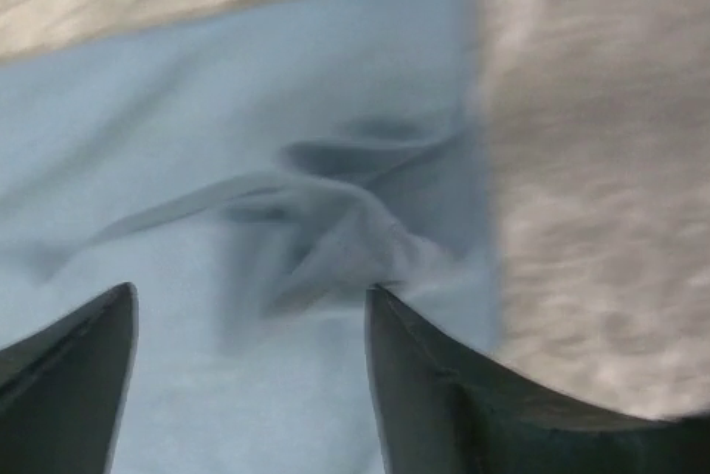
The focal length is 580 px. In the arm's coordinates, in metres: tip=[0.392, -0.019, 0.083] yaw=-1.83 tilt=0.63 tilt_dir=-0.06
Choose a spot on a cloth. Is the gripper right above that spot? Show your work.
Cloth: at (254, 164)
Spot straight below the gripper: (284, 228)
Offset right in the image ≈ -0.011 m
Offset up in the image ≈ 0.024 m
Image right, in the arm's axes = (cos(yaw), sin(yaw)) = (cos(-1.83), sin(-1.83)) = (-0.256, -0.967)
Image up, in the arm's axes = (-sin(yaw), cos(yaw)) = (0.967, -0.256)
Move = offset right * image right + offset up * image up = -0.011 * (-0.256, -0.967) + 0.024 * (0.967, -0.256) = (0.026, 0.004) m
Goal = tip + move = (0.392, -0.019) + (0.026, 0.004) = (0.418, -0.015) m
Length of the move = sqrt(0.026^2 + 0.004^2) = 0.026 m
Lined up (within 0.02 m)? 0.026 >= 0.02, so no
